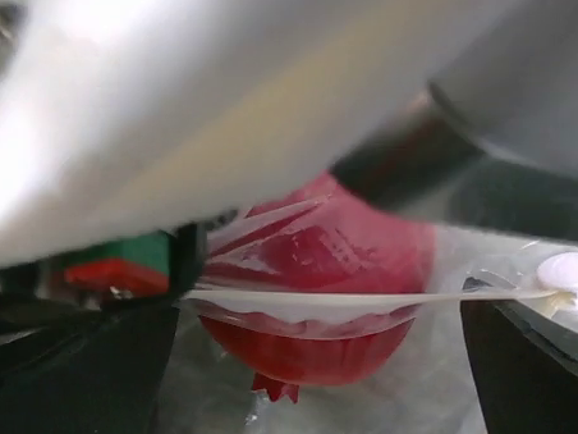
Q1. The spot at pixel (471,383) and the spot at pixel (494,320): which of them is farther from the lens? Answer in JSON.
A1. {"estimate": "spot at pixel (471,383)"}

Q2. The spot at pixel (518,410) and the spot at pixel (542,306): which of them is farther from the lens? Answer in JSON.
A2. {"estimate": "spot at pixel (542,306)"}

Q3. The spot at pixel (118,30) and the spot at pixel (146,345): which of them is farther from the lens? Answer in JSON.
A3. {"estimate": "spot at pixel (146,345)"}

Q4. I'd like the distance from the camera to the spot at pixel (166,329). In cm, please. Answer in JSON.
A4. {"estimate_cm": 14.1}

